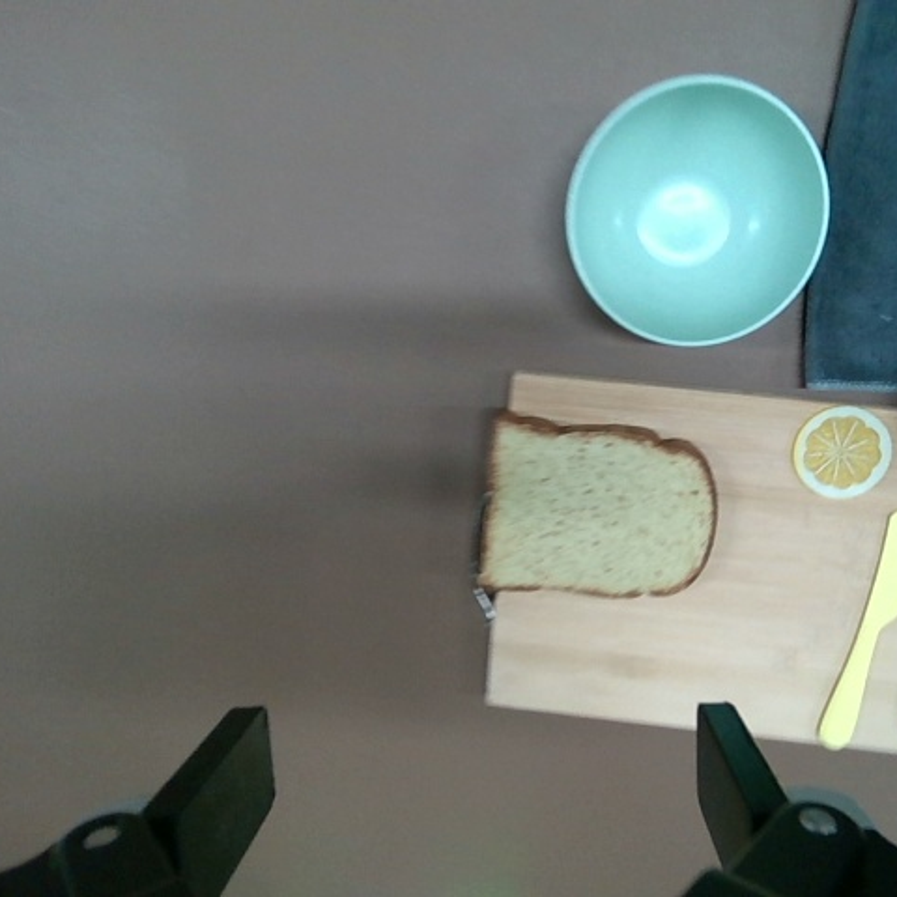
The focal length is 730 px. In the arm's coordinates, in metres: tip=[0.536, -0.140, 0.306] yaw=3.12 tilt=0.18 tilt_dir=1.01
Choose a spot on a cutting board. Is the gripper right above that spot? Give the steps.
Cutting board: pixel (759, 636)
Going straight down, the gripper lands at: (555, 421)
Error right in the image ≈ 0.135 m
Error up in the image ≈ -0.145 m
Image right, in the arm's axes = (cos(yaw), sin(yaw)) = (cos(3.12), sin(3.12)) = (-1.000, 0.022)
Image up, in the arm's axes = (-sin(yaw), cos(yaw)) = (-0.022, -1.000)
Move = error right × image right + error up × image up = 0.135 × (-1.000, 0.022) + (-0.145) × (-0.022, -1.000) = (-0.132, 0.148) m
New position = tip + move = (0.536, -0.140) + (-0.132, 0.148) = (0.404, 0.008) m
Length of the move = √((-0.132)² + 0.148²) = 0.198 m
Lined up (within 0.02 m)? 0.198 ≥ 0.02, so no
